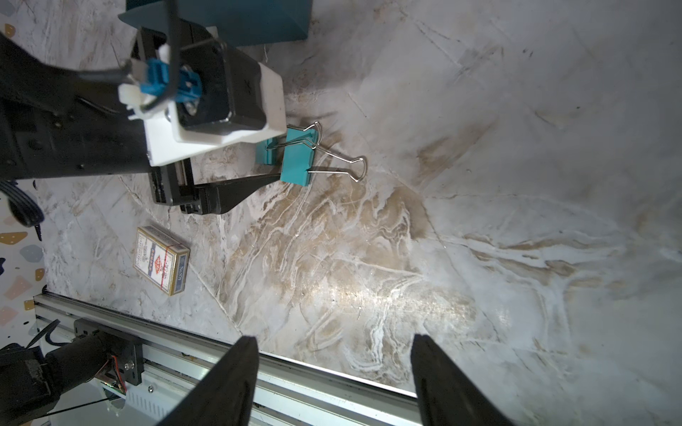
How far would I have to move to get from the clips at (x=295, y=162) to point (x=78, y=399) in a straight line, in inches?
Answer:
Around 26.2 in.
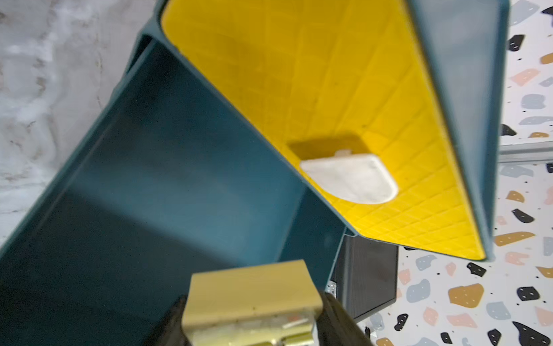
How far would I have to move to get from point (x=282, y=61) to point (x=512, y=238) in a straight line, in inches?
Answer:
Around 24.9 in.
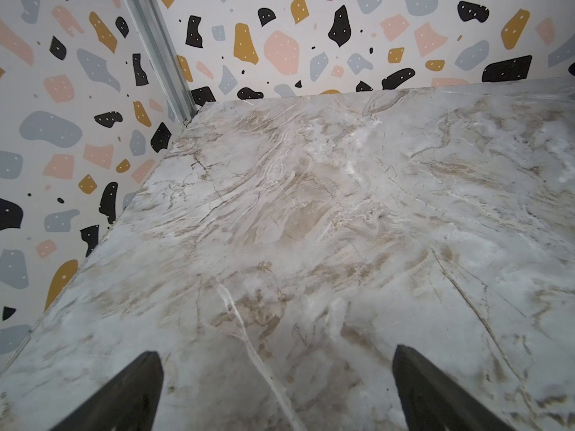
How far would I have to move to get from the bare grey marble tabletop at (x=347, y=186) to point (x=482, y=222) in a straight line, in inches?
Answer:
Around 4.7 in.
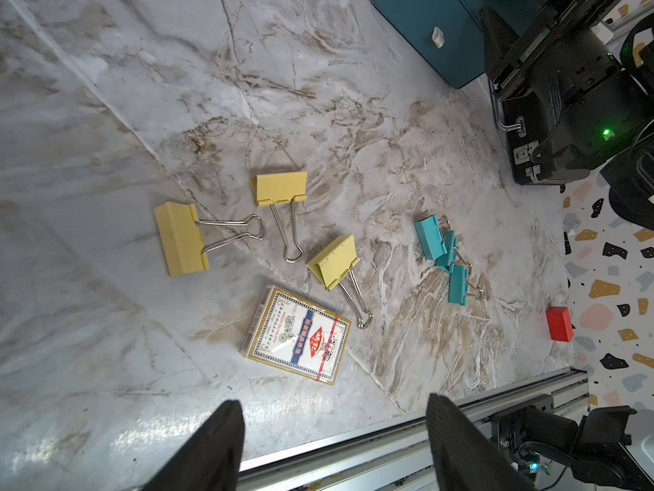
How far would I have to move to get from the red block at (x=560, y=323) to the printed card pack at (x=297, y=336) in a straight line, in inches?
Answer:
Around 22.3 in.
